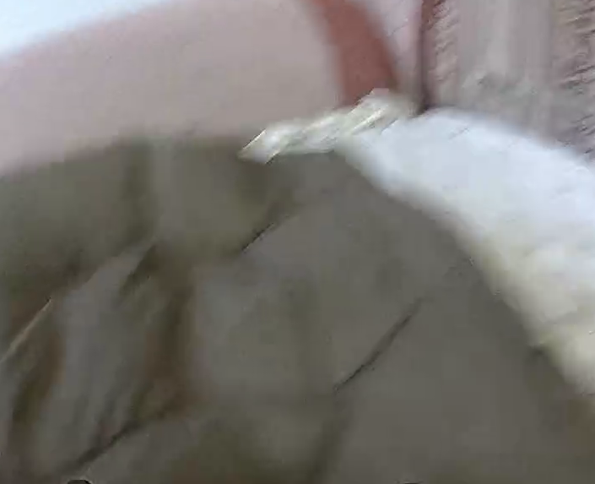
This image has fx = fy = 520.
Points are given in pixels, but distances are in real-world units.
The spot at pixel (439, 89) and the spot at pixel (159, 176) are 52.1 cm apart.
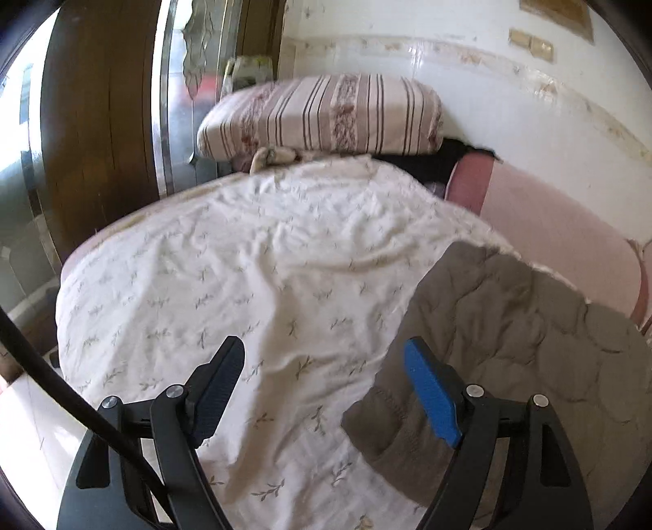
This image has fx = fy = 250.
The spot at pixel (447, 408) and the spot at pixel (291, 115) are 72.1 cm apart.
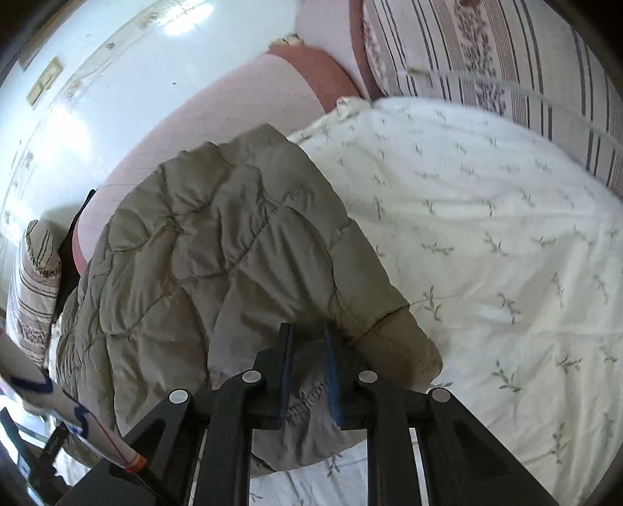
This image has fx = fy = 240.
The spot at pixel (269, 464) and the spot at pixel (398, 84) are 53.0 cm apart.
